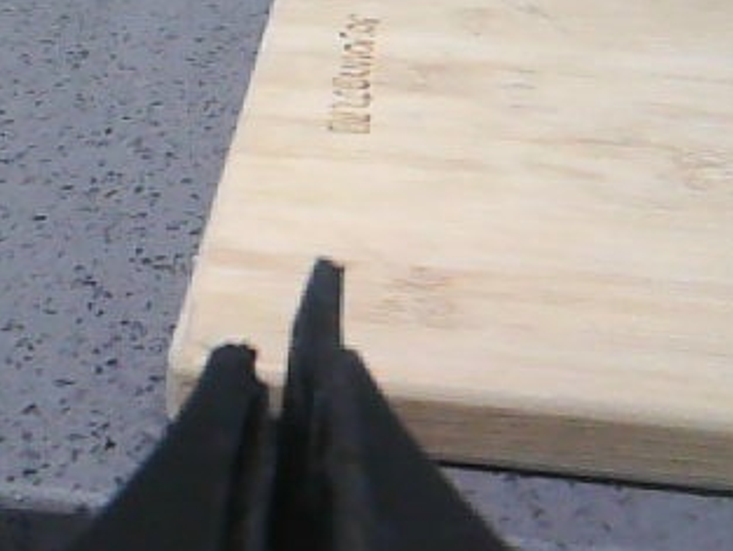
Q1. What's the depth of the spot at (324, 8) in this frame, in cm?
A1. Roughly 32.5 cm.

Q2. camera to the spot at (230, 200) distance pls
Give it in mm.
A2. Roughly 236 mm.

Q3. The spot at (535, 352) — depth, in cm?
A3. Roughly 20.4 cm.

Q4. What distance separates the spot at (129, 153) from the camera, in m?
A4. Roughly 0.282 m.

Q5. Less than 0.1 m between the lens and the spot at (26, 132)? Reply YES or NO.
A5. NO.

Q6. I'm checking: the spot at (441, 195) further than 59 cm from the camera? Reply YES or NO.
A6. NO.

